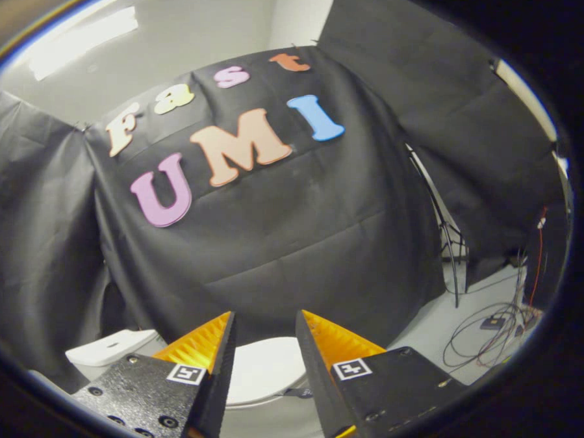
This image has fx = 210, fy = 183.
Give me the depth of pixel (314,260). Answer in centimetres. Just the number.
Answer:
67.5
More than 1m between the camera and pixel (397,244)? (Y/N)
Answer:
N
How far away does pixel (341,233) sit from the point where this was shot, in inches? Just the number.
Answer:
27.1
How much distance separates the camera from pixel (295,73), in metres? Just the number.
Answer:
0.820
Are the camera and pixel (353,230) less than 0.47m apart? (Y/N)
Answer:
N
